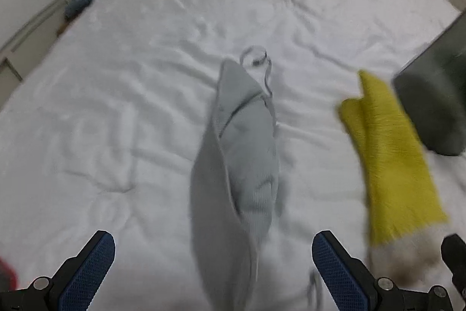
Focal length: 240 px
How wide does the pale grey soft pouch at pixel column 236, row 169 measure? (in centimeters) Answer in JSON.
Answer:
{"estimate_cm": 6.8}
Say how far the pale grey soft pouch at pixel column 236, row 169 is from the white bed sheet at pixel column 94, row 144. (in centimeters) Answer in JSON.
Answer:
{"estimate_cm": 16.0}
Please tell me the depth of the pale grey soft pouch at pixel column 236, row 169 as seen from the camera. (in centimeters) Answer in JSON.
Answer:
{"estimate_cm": 17.4}
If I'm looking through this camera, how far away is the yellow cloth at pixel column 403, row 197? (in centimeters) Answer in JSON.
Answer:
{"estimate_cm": 13.9}
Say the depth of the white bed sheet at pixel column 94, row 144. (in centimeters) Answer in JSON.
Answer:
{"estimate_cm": 23.5}
